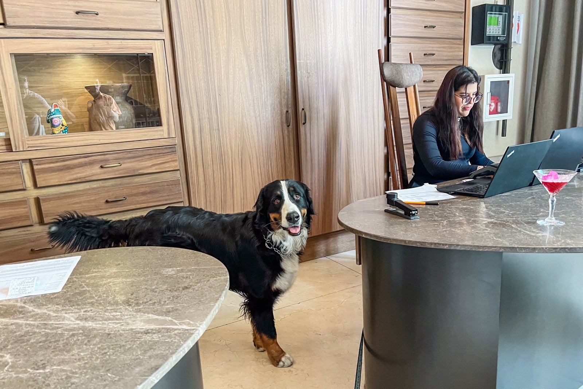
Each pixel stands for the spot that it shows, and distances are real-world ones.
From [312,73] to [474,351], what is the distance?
2055 millimetres

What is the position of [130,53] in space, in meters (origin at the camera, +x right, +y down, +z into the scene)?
(-0.90, -0.79, 2.21)

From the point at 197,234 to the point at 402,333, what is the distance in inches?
39.9

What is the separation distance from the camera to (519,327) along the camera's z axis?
116cm

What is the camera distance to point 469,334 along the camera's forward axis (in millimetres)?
1145

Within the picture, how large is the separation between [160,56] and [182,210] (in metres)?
0.96

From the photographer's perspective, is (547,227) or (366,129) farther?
(366,129)

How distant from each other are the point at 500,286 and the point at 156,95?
6.60 ft

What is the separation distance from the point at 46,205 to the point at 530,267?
2.22 m

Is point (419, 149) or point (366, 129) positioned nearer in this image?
point (419, 149)

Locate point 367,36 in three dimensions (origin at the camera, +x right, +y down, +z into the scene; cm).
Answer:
(55, -114, 284)

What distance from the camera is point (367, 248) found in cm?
133

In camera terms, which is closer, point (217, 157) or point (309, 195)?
point (309, 195)

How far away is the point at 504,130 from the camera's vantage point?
13.3 feet

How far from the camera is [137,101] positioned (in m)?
2.31

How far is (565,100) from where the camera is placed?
12.4ft

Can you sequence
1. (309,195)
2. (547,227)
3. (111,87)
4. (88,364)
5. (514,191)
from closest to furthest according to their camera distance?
(88,364) < (547,227) < (514,191) < (309,195) < (111,87)

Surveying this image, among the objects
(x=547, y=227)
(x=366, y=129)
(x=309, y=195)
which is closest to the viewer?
(x=547, y=227)

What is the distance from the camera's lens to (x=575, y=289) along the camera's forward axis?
4.06 feet

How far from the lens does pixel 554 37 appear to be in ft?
12.1

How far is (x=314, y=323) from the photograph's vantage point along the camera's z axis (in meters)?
2.08

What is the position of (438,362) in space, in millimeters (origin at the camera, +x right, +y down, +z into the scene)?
(448, 515, 1199)

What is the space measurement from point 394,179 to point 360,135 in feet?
1.75
